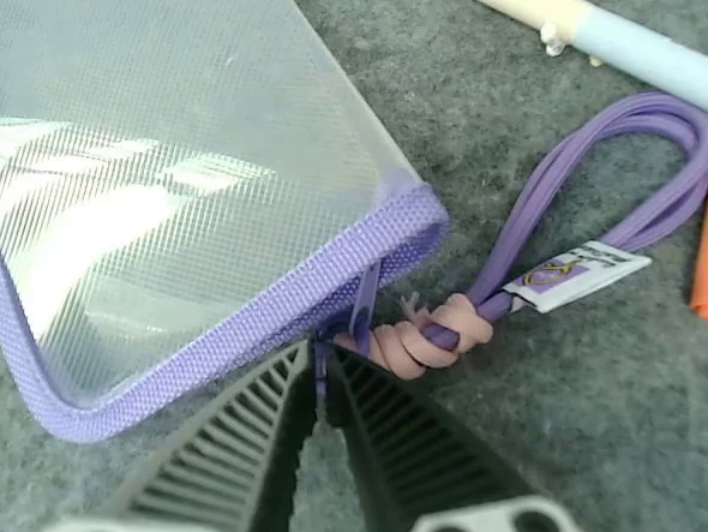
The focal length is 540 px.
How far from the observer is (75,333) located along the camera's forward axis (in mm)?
166

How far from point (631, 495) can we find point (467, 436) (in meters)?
0.070

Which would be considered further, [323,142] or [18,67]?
[18,67]

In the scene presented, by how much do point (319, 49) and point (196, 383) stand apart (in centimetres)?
11.6

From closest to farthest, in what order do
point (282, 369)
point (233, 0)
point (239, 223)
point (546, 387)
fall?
point (282, 369), point (546, 387), point (239, 223), point (233, 0)

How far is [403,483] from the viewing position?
0.086 meters

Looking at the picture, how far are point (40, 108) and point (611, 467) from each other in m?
0.212

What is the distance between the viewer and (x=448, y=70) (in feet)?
0.575

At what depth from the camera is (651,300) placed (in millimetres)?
148

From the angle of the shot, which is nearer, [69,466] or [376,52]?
[69,466]

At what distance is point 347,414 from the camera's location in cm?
11.1

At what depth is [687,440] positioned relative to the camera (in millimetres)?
138

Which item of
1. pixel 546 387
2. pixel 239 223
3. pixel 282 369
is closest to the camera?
pixel 282 369

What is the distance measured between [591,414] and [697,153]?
0.254 feet

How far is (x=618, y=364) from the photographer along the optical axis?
14.5 centimetres

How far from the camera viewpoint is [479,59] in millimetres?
175

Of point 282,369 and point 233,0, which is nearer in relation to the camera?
point 282,369

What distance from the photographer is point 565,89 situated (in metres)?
0.168

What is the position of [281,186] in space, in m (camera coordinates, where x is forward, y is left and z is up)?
(0.169, 0.023, 0.025)

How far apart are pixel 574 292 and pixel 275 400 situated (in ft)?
0.243

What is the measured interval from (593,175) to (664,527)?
95 mm

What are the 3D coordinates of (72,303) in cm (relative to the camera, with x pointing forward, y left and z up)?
(16.9, 8.7, -1.2)

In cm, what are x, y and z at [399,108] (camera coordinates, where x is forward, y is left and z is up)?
(17.4, -1.4, 5.0)
